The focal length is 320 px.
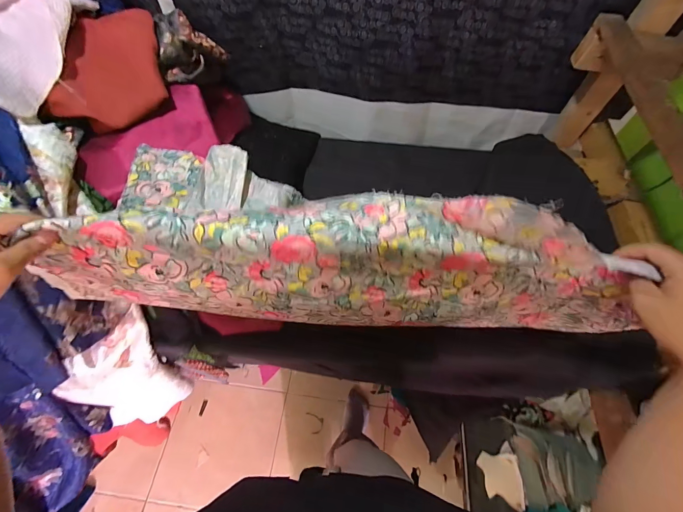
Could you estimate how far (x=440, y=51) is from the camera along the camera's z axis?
27.60 inches

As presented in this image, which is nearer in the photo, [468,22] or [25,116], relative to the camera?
[25,116]

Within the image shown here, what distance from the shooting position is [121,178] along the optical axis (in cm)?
48.4

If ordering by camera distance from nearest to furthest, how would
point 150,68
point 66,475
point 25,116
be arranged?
point 25,116, point 150,68, point 66,475

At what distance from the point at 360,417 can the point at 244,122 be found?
1.10m

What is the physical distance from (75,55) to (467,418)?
99.7cm

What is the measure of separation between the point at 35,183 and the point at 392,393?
1.25 metres

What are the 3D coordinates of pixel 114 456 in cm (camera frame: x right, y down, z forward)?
(-82.0, 72.5, 114.5)

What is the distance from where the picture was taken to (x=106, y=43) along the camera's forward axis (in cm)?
52.0

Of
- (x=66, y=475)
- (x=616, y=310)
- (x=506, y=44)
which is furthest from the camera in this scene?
(x=506, y=44)

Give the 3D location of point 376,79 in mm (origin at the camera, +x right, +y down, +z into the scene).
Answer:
(86, -428, 770)

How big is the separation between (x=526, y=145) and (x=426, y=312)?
1.528ft

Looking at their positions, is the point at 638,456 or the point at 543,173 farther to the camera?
the point at 543,173

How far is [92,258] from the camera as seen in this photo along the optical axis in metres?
0.33

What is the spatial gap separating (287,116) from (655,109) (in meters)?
0.77

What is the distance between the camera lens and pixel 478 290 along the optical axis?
0.37 metres

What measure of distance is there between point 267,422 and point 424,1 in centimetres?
137.2

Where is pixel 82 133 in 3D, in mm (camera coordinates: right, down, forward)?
(-411, -195, 503)

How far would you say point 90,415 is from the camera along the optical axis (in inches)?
21.67

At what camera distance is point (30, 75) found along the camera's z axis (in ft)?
1.49

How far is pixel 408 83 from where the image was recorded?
2.519 feet

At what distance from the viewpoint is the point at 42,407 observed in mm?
472

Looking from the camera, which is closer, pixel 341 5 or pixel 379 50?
pixel 341 5
